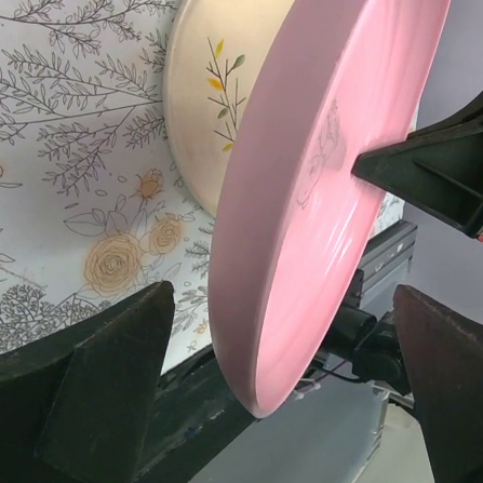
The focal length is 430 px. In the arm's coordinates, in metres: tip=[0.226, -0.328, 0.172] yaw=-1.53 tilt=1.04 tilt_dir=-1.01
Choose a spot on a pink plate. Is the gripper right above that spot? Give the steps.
Pink plate: pixel (300, 160)
Going straight down, the gripper lands at: (52, 210)
Offset right in the picture ≈ -0.027 m, after correcting for the viewing angle (in raw pixels, the point is right of the landing spot)
Offset up in the picture ≈ 0.056 m
Picture right, in the arm's axes = (cos(yaw), sin(yaw)) = (cos(-1.53), sin(-1.53)) = (0.041, -0.999)
Picture up, in the arm's axes = (-sin(yaw), cos(yaw)) = (0.999, 0.041)
Move = offset right × picture right + offset up × picture up = -0.027 × (0.041, -0.999) + 0.056 × (0.999, 0.041) = (0.055, 0.029) m
Goal = tip + move = (0.226, -0.328) + (0.055, 0.029) = (0.281, -0.299) m
Length of the move = √(0.055² + 0.029²) = 0.062 m
Lined up (within 0.02 m)? 0.062 ≥ 0.02, so no
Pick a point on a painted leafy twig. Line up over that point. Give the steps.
Painted leafy twig: pixel (228, 101)
Going straight down, the gripper lands at: (52, 210)
Offset right in the picture ≈ 0.128 m
Offset up in the picture ≈ 0.045 m
Picture right, in the arm's axes = (cos(yaw), sin(yaw)) = (cos(-1.53), sin(-1.53)) = (0.041, -0.999)
Picture up, in the arm's axes = (-sin(yaw), cos(yaw)) = (0.999, 0.041)
Move = offset right × picture right + offset up × picture up = 0.128 × (0.041, -0.999) + 0.045 × (0.999, 0.041) = (0.050, -0.126) m
Goal = tip + move = (0.226, -0.328) + (0.050, -0.126) = (0.276, -0.454) m
Length of the move = √(0.050² + (-0.126)²) = 0.136 m
Lined up to begin with (within 0.02 m)? 0.136 ≥ 0.02, so no
